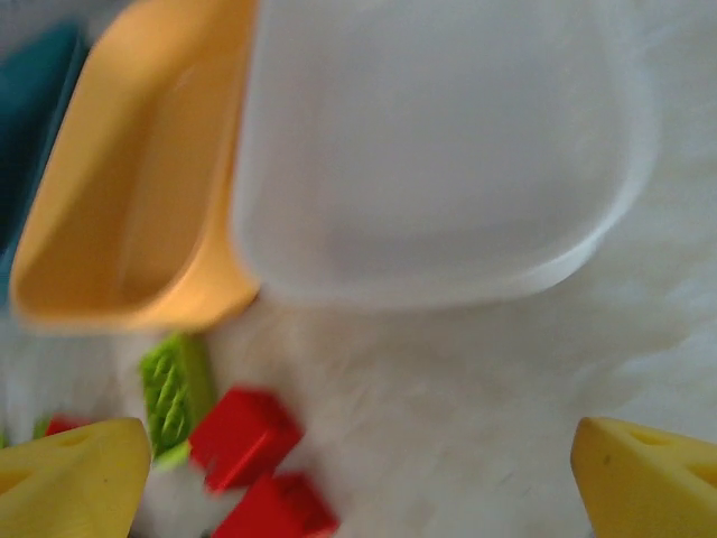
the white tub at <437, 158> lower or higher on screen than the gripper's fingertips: higher
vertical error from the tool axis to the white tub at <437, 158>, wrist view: up: 2.5 centimeters
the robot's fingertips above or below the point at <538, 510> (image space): above
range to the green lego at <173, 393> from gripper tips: 18.3 centimeters
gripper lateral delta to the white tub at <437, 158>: right: 4.2 centimeters
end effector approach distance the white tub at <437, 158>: 17.2 centimeters
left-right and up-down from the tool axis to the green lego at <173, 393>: left: 10.2 centimeters, then down: 9.2 centimeters
